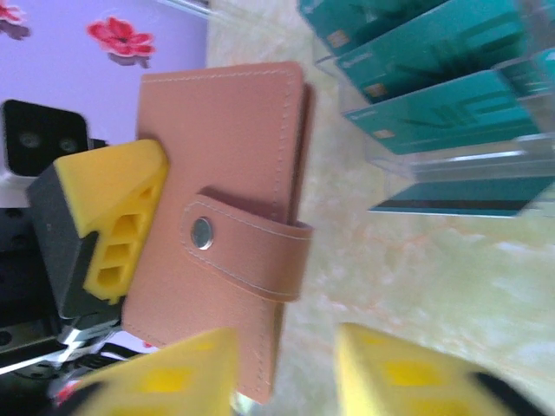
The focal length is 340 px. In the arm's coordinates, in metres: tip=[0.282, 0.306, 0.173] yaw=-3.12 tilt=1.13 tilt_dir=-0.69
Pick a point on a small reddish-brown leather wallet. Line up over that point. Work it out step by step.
Small reddish-brown leather wallet: pixel (222, 263)
Spot straight below the gripper: (544, 304)
Gap right in the image ≈ -0.016 m
Gap up in the image ≈ 0.022 m
Image right, in the arm's axes = (cos(yaw), sin(yaw)) = (cos(-3.12), sin(-3.12)) = (-1.000, -0.022)
Image up, in the arm's axes = (-sin(yaw), cos(yaw)) = (0.022, -1.000)
Move = gap right × image right + gap up × image up = -0.016 × (-1.000, -0.022) + 0.022 × (0.022, -1.000) = (0.016, -0.022) m
New position = tip + move = (0.282, 0.306) + (0.016, -0.022) = (0.298, 0.284) m
Length of the move = √(0.016² + (-0.022)²) = 0.027 m
Lined up already (within 0.02 m)? 0.027 ≥ 0.02, so no
